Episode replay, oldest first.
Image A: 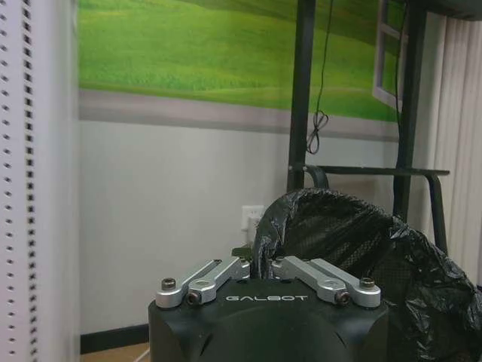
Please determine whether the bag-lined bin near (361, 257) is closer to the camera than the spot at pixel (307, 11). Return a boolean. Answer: True
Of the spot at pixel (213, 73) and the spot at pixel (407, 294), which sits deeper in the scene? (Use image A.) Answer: The spot at pixel (213, 73)
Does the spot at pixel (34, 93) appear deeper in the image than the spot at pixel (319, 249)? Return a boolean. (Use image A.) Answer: True
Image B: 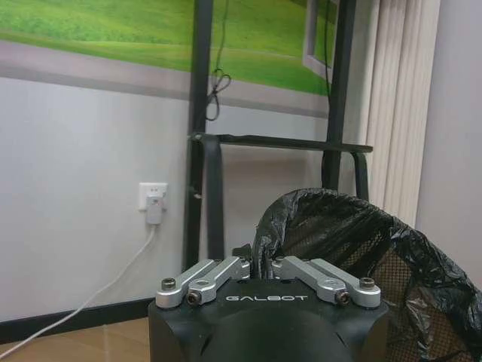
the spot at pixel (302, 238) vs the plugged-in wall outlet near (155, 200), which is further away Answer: The plugged-in wall outlet near (155, 200)
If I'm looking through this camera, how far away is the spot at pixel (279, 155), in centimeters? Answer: 109.7 cm
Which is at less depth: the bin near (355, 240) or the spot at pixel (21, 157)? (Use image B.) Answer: The bin near (355, 240)
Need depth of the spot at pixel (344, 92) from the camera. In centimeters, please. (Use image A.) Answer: 114.8 cm
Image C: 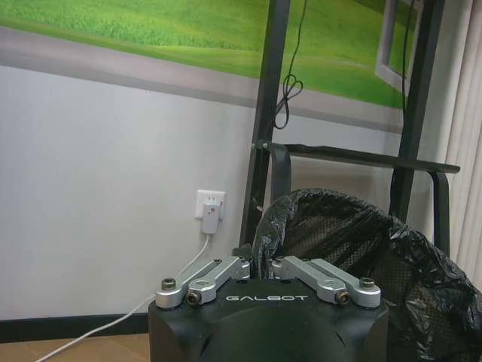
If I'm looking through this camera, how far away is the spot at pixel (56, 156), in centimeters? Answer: 74.4 cm
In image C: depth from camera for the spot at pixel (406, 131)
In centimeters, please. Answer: 94.7 cm
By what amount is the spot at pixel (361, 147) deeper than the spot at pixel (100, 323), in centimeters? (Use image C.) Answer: 20.3 cm
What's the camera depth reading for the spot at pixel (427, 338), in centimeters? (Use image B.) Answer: 25.0 cm
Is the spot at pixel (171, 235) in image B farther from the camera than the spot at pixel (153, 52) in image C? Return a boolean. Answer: True
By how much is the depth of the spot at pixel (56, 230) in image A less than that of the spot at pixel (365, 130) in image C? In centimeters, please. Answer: 64.3 cm
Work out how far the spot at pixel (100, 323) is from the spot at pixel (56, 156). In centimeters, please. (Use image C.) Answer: 47.0 cm
